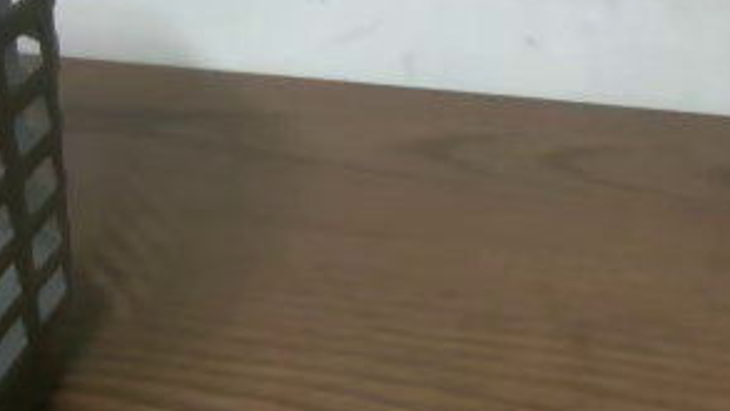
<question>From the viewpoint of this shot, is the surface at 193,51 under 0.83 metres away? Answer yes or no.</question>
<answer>Yes.</answer>
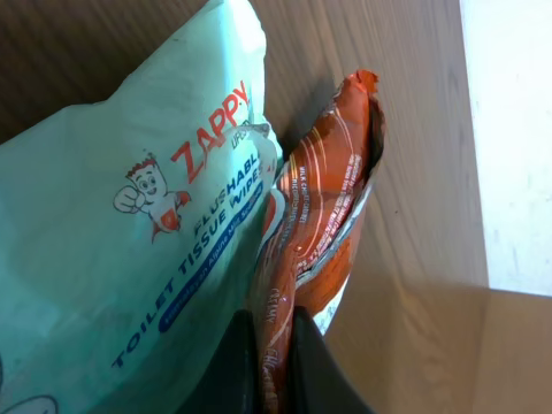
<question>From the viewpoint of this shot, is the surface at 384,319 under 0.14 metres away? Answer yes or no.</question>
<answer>No.</answer>
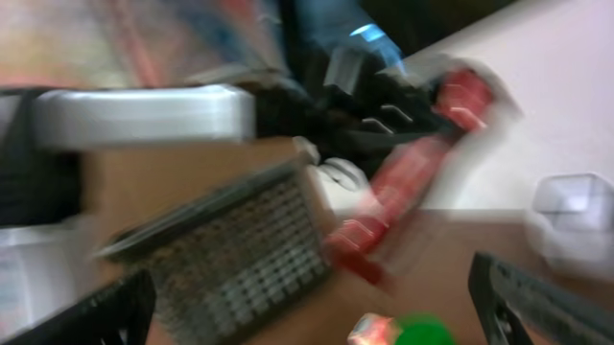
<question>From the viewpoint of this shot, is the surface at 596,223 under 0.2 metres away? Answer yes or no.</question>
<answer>No.</answer>
